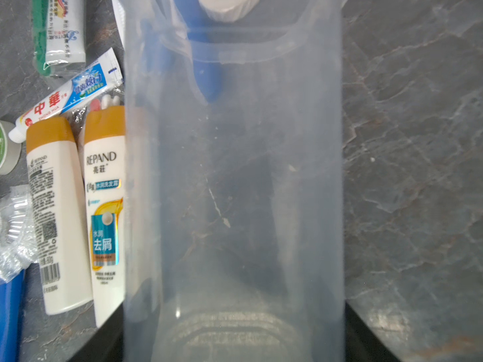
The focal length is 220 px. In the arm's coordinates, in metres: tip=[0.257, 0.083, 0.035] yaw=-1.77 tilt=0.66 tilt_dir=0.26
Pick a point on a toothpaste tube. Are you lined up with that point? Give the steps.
Toothpaste tube: at (99, 78)
Spot straight below the gripper: (252, 266)
Offset right in the picture ~ -0.113 m
Offset up in the picture ~ 0.115 m
Picture right, in the arm's axes = (cos(yaw), sin(yaw)) = (cos(-1.77), sin(-1.77)) = (-0.198, -0.980)
Picture up, in the arm's axes = (-sin(yaw), cos(yaw)) = (0.980, -0.198)
Move = offset right * picture right + offset up * picture up = -0.113 * (-0.198, -0.980) + 0.115 * (0.980, -0.198) = (0.135, 0.088) m
Goal = tip + move = (0.257, 0.083) + (0.135, 0.088) = (0.392, 0.171) m
Length of the move = sqrt(0.135**2 + 0.088**2) = 0.161 m
Lined up (within 0.02 m)? 0.161 >= 0.02, so no
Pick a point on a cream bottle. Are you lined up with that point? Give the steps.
Cream bottle: at (57, 193)
Spot straight below the gripper: (252, 266)
Offset right in the picture ~ -0.124 m
Offset up in the picture ~ 0.037 m
Picture right, in the arm's axes = (cos(yaw), sin(yaw)) = (cos(-1.77), sin(-1.77)) = (-0.198, -0.980)
Picture up, in the arm's axes = (-sin(yaw), cos(yaw)) = (0.980, -0.198)
Move = offset right * picture right + offset up * picture up = -0.124 * (-0.198, -0.980) + 0.037 * (0.980, -0.198) = (0.061, 0.114) m
Goal = tip + move = (0.257, 0.083) + (0.061, 0.114) = (0.318, 0.197) m
Length of the move = sqrt(0.061**2 + 0.114**2) = 0.129 m
Lined up (within 0.02 m)? 0.129 >= 0.02, so no
